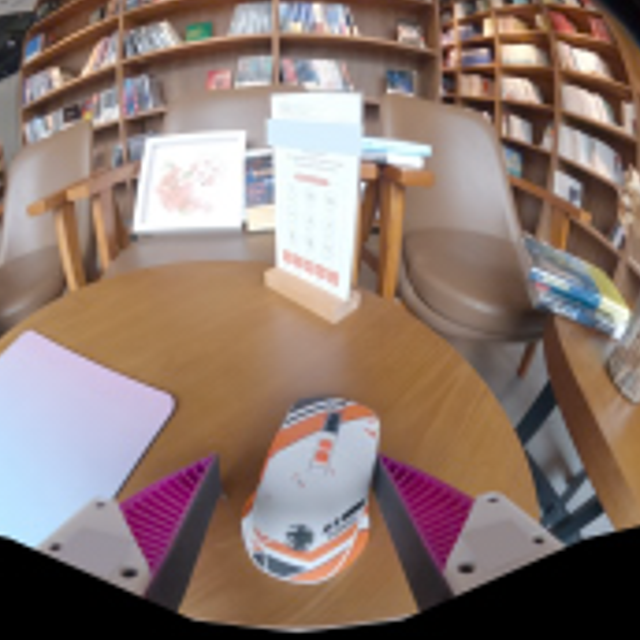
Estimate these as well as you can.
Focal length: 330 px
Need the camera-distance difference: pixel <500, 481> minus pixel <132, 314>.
-5.1 in.

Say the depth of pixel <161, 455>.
7.5 in.

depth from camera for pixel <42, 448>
6.6 in.

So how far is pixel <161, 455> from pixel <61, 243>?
27.2 in.

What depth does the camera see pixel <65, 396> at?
8.4 in.

